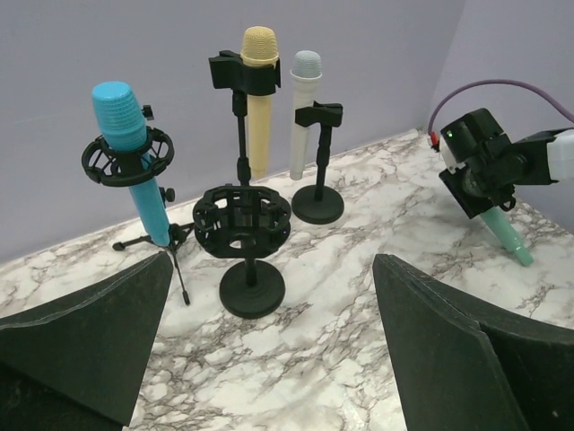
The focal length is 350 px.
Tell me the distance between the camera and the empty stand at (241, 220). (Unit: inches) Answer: It's about 16.0 inches away.
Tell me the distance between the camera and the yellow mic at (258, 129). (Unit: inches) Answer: It's about 21.0 inches away.
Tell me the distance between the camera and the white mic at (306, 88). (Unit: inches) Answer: It's about 21.9 inches away.
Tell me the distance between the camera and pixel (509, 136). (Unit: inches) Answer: It's about 31.4 inches away.
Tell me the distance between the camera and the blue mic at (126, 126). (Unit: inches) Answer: It's about 13.8 inches away.
